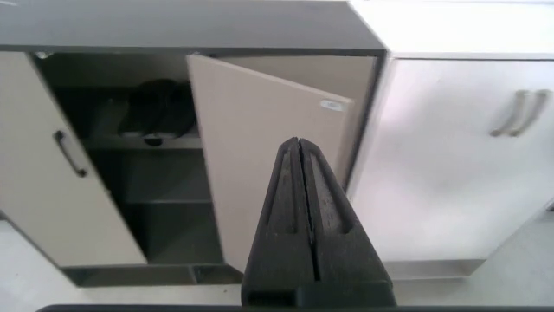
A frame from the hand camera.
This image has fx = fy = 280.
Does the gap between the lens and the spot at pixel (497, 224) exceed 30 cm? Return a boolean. True
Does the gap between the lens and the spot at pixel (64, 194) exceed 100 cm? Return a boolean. False
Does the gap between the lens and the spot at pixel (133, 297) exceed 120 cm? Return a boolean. False
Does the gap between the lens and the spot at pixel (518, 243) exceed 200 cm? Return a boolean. False
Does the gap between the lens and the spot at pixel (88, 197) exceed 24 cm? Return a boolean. True
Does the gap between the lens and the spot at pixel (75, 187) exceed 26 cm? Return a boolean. True
